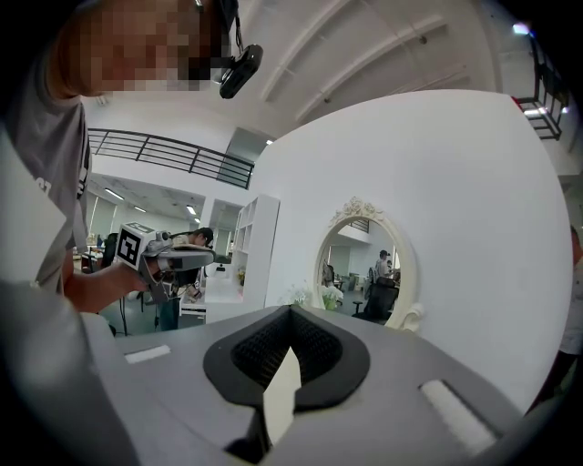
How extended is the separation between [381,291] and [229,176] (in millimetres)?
4010

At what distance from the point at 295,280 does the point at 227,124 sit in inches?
195.25

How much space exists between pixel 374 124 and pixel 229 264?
2805 millimetres

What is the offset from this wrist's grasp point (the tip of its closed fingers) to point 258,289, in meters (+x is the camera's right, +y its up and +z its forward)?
(-0.357, -0.528, 1.291)

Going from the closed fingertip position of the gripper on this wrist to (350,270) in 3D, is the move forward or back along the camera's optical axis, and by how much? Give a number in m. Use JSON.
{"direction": "forward", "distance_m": 0.569}

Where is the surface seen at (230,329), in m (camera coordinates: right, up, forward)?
(-0.034, -0.052, 0.064)

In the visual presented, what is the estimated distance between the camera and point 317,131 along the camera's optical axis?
3.820ft

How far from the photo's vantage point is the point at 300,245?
3.469 feet

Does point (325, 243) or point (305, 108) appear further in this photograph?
point (305, 108)

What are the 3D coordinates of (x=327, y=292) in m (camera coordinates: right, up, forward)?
(0.207, -0.335, 0.763)

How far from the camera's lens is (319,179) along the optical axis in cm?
99.4

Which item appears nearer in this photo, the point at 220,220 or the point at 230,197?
the point at 230,197

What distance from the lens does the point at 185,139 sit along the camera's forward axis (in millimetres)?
2793

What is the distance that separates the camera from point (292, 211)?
4.095ft

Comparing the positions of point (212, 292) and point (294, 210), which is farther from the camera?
point (212, 292)

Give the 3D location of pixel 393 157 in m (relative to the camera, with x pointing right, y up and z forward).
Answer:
(0.490, 0.384, 0.527)

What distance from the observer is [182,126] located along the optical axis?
2718 millimetres

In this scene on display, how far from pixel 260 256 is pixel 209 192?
2659mm

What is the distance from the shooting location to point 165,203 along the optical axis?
139.10 inches

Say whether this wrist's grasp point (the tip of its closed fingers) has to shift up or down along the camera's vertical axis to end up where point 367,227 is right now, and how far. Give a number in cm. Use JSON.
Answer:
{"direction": "up", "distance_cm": 9.5}

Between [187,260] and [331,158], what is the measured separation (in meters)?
1.046

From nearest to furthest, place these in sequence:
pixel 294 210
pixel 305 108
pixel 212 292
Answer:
pixel 294 210 < pixel 212 292 < pixel 305 108

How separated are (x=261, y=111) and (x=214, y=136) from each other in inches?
70.91

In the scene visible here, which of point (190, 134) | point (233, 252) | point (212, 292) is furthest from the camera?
point (190, 134)

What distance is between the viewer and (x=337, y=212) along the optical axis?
0.703 m

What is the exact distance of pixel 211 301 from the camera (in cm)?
115.7

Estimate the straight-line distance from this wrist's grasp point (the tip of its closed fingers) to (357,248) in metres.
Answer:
0.646
